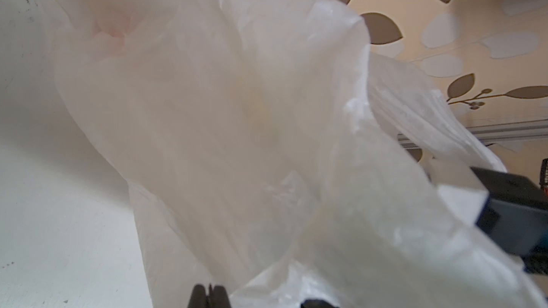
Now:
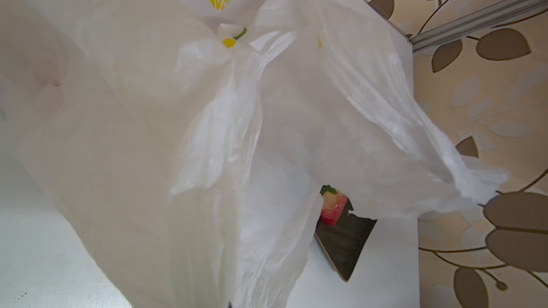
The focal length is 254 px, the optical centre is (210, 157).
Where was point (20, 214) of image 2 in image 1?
[36, 174]
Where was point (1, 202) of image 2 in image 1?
[21, 156]
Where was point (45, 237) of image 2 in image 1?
[52, 207]
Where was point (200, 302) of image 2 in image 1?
moved
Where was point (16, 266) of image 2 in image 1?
[13, 230]
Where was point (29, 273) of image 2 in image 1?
[23, 241]
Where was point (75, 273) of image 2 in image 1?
[69, 256]
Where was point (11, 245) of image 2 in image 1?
[16, 204]
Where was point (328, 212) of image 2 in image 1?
hidden
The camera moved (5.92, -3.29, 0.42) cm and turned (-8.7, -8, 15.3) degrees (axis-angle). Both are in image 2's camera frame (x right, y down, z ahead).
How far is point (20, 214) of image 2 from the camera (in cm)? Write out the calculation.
In image 1: (36, 174)
Lens distortion: small
Corrected for the turn = (36, 174) rotated by (8.7, 8, -15.3) degrees = (90, 173)
Disparity in x = 90 - 20 = 70 px
Pixels from centre = 90 - 210 = -120 px
Depth = (focal length × move right - pixels from centre × move ahead) / disparity = (254 × 5.92 - (-120) × 0.42) / 70 = (1503.68 - (-50.4)) / 70 = 1554.08 / 70 = 22.2 cm
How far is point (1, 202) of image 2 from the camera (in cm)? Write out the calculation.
In image 1: (21, 156)
Lens distortion: small
Corrected for the turn = (21, 156) rotated by (8.7, 8, -15.3) degrees = (72, 161)
Disparity in x = 72 - 1 = 71 px
Pixels from centre = 72 - 210 = -138 px
Depth = (focal length × move right - pixels from centre × move ahead) / disparity = (254 × 5.92 - (-138) × 0.42) / 71 = (1503.68 - (-57.96)) / 71 = 1561.64 / 71 = 22.0 cm
